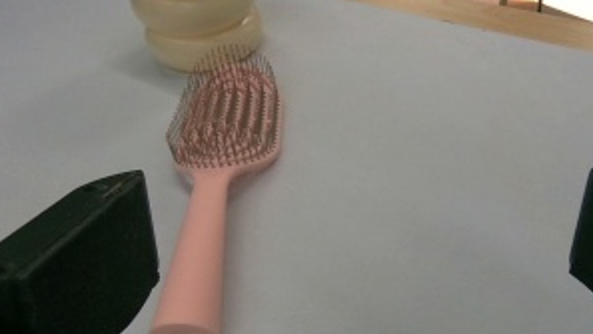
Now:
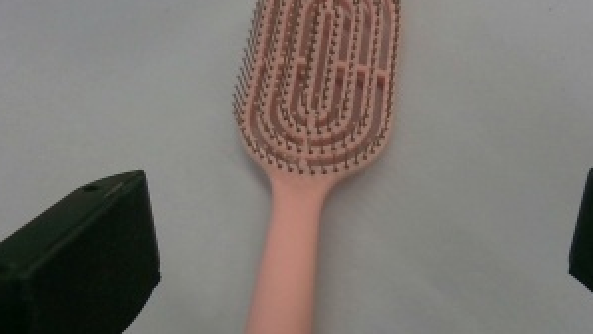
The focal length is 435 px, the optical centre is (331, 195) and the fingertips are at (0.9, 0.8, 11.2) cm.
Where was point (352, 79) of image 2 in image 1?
[248, 123]
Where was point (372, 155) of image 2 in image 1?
[264, 157]
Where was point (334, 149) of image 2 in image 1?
[237, 154]
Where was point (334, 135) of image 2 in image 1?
[237, 149]
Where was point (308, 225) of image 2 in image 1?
[218, 191]
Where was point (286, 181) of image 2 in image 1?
[202, 172]
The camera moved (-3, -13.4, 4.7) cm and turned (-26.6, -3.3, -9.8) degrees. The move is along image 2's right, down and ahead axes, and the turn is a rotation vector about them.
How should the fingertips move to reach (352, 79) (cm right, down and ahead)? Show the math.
Same point in image 1: (248, 123)
Lens distortion: small
Corrected for the turn = (248, 123) rotated by (26.6, 3.3, 9.8) degrees = (295, -133)
Parallax in y = -133 - 79 = -212 px
Pixels from centre = -133 - 195 = -328 px
Depth = (focal length × move down - pixels from centre × move ahead) / parallax = (435 × (-13.4) - (-328) × 4.7) / (-212) = (-5829 - (-1541.6)) / (-212) = -4287.4 / (-212) = 20.2 cm
Right of the camera = (x - centre x) × depth / focal length = (352 - 331) × 20.2 / 435 = 1.0 cm
Down from the camera = (y - centre y) × depth / focal length = (79 - 195) × 20.2 / 435 = -5.4 cm
Offset = (right, down, depth) - fingertips = (1.0, -5.4, 20.2) - (0.9, 0.8, 11.2) = (0.1, -6.2, 9.0) cm
Between the fingers? no
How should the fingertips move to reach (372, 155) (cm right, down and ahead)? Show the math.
Same point in image 1: (264, 157)
Lens distortion: small
Corrected for the turn = (264, 157) rotated by (26.6, 3.3, 9.8) degrees = (309, -82)
Parallax in y = -82 - 155 = -237 px
Pixels from centre = -82 - 195 = -277 px
Depth = (focal length × move down - pixels from centre × move ahead) / parallax = (435 × (-13.4) - (-277) × 4.7) / (-237) = (-5829 - (-1301.9)) / (-237) = -4527.1 / (-237) = 19.1 cm
Right of the camera = (x - centre x) × depth / focal length = (372 - 331) × 19.1 / 435 = 1.8 cm
Down from the camera = (y - centre y) × depth / focal length = (155 - 195) × 19.1 / 435 = -1.8 cm
Offset = (right, down, depth) - fingertips = (1.8, -1.8, 19.1) - (0.9, 0.8, 11.2) = (0.9, -2.6, 7.9) cm
Between the fingers? no
